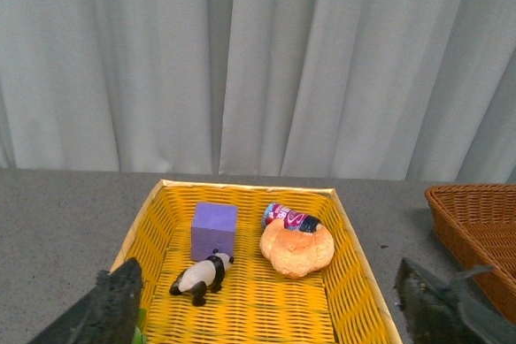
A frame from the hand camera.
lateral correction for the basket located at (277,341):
0.040 m right
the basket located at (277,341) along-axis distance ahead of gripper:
0.184 m
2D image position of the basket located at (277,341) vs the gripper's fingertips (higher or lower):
lower
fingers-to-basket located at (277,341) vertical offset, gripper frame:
0.260 m down
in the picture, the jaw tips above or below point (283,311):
above
